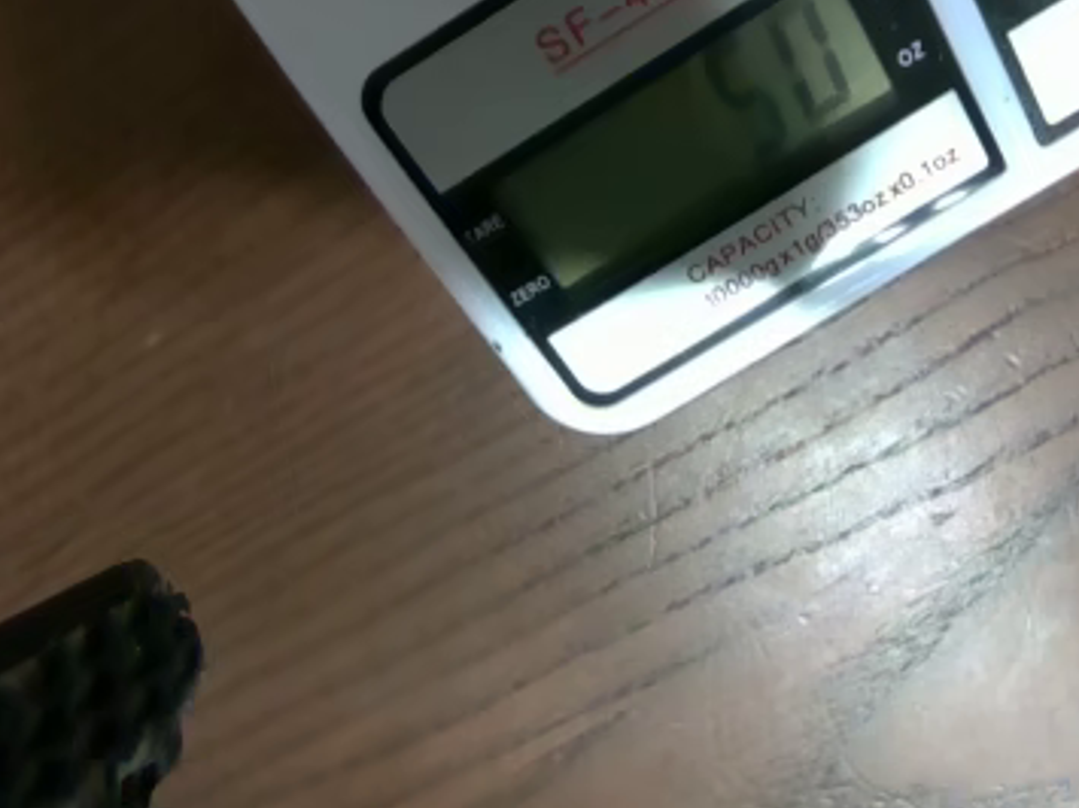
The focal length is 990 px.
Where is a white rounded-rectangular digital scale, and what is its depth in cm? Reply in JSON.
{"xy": [712, 1], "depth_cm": 12.4}
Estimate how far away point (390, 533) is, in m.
0.164
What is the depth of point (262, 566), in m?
0.164
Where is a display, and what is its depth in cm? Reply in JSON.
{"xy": [667, 165], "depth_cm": 13.1}
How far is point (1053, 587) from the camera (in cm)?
17.4
